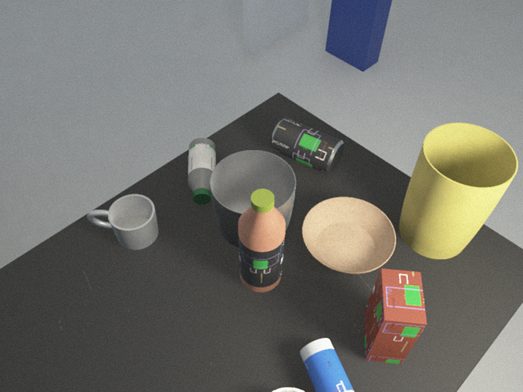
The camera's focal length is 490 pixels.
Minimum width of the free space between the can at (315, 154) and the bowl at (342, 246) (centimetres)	7.4cm
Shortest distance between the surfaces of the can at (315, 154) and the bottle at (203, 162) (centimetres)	10.2cm
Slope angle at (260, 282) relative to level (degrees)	90 degrees
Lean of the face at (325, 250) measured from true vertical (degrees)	90 degrees
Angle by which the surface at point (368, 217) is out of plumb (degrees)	37 degrees
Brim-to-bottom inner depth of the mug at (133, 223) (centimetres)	5.5cm
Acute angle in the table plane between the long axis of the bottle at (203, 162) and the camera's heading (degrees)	5 degrees
